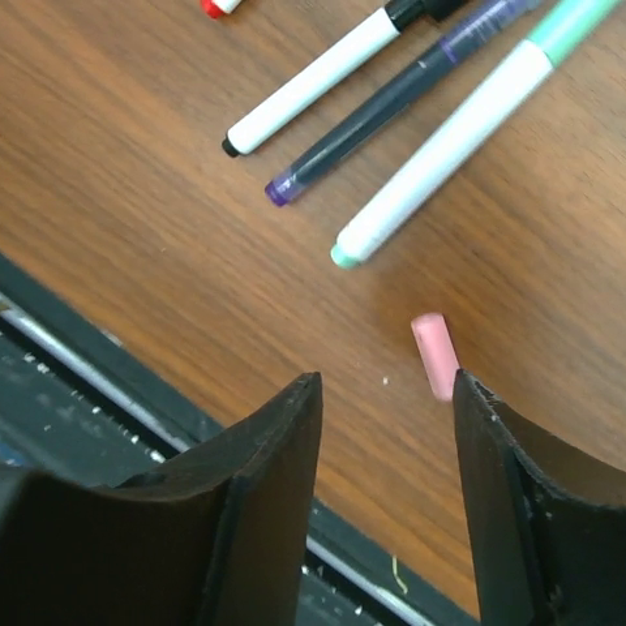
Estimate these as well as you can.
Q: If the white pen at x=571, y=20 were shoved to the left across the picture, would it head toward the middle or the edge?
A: The middle.
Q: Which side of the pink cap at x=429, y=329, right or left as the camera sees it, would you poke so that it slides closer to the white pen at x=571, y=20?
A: Left.
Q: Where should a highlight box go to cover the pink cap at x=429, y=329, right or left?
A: Right.
